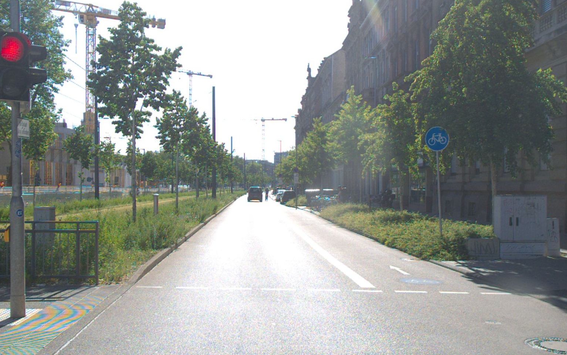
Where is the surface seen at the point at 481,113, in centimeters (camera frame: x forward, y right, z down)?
(1474, 481, -148)

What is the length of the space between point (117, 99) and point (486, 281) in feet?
33.3

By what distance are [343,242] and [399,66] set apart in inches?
1116

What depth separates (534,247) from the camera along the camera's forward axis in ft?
47.9

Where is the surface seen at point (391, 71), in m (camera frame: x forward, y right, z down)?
(47.39, 8.46, -7.96)

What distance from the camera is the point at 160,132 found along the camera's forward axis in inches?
1036

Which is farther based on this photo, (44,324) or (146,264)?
(146,264)

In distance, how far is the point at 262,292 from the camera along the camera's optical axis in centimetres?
903

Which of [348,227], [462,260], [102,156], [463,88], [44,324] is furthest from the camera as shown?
[102,156]

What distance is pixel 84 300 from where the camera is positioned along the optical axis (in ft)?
26.1

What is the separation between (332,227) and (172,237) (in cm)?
1214

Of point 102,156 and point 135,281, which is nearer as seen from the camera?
point 135,281

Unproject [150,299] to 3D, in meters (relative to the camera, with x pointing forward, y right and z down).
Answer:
(8.25, -1.85, 1.62)

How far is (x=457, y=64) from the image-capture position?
16.6 meters

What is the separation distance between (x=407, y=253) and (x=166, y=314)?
987 centimetres

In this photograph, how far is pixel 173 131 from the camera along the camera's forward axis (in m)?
25.7

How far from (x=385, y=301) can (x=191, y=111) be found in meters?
19.0

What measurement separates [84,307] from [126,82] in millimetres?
9475

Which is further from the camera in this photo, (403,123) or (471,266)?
(403,123)

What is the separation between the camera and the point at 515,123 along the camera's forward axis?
587 inches

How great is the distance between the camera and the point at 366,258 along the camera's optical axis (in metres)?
14.4

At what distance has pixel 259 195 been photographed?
7441 centimetres

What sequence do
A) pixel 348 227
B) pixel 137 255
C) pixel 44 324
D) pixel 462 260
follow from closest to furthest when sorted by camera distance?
1. pixel 44 324
2. pixel 137 255
3. pixel 462 260
4. pixel 348 227
